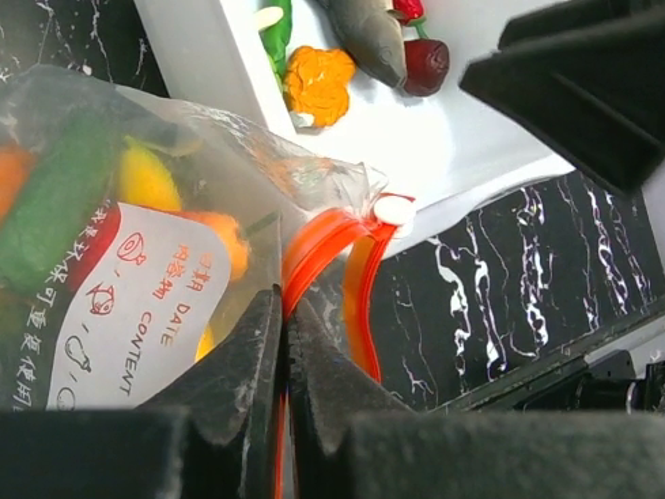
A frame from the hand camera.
Query: What's the spatial distance between the spot at (219, 286) and the spot at (533, 93) (m)? Just the number.
Result: 0.142
Query: Give the depth of the spot at (268, 124) relative to the camera. Answer in m. Just the number.
Result: 0.276
Query: Camera distance of the spot at (499, 226) (m)? Just the number.
Result: 0.594
Query: Give me the difference in range between the spot at (588, 63) and the spot at (219, 286), the first being farther. Answer in m. Just the number.
Result: 0.047
Query: I'd like to know the distance between the spot at (607, 282) and the spot at (588, 63). Answer in m. Just the number.
Result: 0.539
